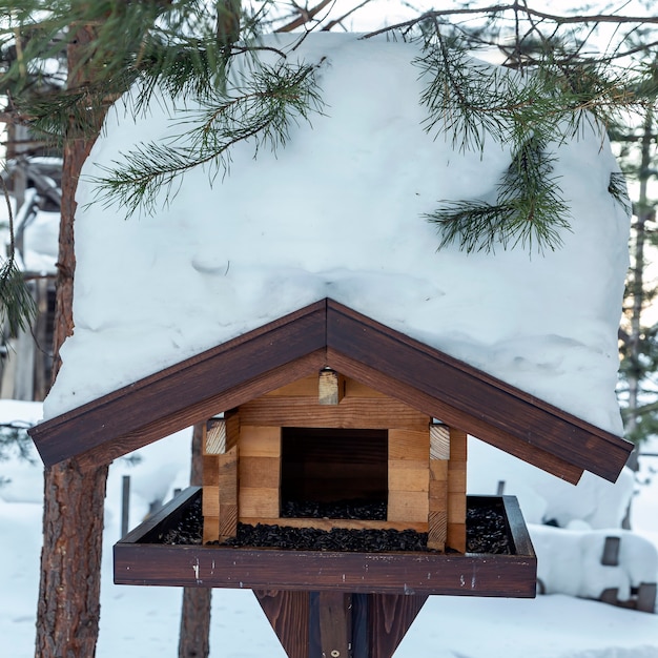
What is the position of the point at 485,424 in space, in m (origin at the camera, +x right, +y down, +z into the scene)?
(0.35, 0.21, 1.86)

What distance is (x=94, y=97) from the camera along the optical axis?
7.16 feet

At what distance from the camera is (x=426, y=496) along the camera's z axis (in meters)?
2.14

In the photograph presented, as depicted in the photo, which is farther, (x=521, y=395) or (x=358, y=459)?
(x=358, y=459)

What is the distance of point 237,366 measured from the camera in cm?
179

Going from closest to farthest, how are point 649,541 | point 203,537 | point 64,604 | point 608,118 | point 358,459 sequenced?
1. point 608,118
2. point 203,537
3. point 358,459
4. point 64,604
5. point 649,541

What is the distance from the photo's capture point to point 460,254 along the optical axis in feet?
6.25

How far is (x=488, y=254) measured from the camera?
1917 mm

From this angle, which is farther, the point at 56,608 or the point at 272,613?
the point at 56,608

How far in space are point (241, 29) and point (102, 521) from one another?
8.73 ft

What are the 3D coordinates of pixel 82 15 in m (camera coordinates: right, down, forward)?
(-0.37, -0.47, 1.26)

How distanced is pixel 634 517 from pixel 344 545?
912cm

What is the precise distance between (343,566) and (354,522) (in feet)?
0.77

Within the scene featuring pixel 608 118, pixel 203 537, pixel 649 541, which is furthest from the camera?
pixel 649 541

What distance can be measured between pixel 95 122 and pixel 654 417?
519 cm

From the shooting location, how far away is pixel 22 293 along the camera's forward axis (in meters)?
2.70

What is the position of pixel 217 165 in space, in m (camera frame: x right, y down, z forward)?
(-0.26, -0.37, 1.91)

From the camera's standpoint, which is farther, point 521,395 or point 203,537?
point 203,537

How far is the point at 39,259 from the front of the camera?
10086 millimetres

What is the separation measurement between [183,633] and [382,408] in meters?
3.05

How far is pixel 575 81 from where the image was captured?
1916 mm

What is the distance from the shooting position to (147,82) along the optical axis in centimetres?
189

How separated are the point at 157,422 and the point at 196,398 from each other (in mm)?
141
